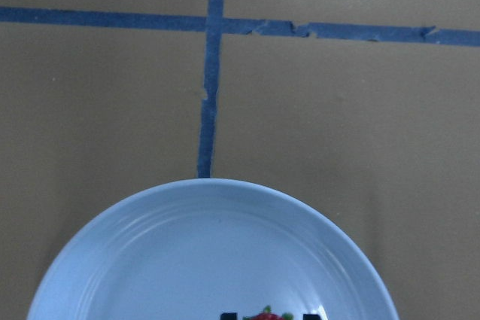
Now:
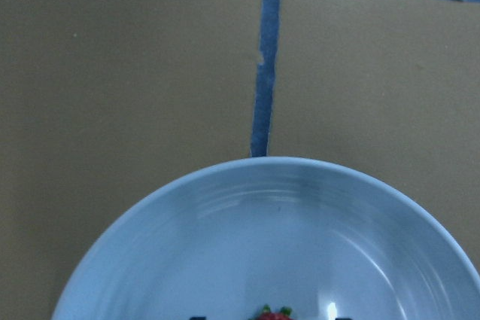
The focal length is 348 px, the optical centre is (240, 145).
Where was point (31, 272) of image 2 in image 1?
[19, 274]
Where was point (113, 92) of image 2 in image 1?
[83, 125]
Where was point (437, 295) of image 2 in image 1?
[351, 293]
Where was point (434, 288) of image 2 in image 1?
[348, 287]
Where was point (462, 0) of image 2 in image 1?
[376, 40]
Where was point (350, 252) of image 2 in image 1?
[280, 257]
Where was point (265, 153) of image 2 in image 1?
[208, 174]
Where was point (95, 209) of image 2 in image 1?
[70, 222]
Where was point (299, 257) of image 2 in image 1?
[237, 261]
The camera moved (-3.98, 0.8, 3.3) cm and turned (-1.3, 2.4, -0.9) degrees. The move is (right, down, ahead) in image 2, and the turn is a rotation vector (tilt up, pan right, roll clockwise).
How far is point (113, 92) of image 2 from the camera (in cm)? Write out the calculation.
In image 1: (83, 125)
Lens distortion: small
Without the rotation = (83, 125) rotated by (1.3, -2.4, 0.9) degrees = (65, 114)
Disparity in x = 65 - 113 = -48 px
Pixels from centre = 65 - 240 = -175 px
Depth = (focal length * move right - pixels from centre * move ahead) / disparity = (348 * (-3.98) - (-175) * 3.3) / (-48) = (-1385.04 - (-577.5)) / (-48) = -807.54 / (-48) = 16.8 cm
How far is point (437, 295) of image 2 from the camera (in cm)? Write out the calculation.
In image 1: (351, 293)
Lens distortion: small
Without the rotation = (351, 293) rotated by (1.3, -2.4, 0.9) degrees = (332, 284)
Disparity in x = 332 - 437 = -105 px
Pixels from centre = 332 - 240 = 92 px
Depth = (focal length * move right - pixels from centre * move ahead) / disparity = (348 * (-3.98) - 92 * 3.3) / (-105) = (-1385.04 - 303.6) / (-105) = -1688.64 / (-105) = 16.1 cm
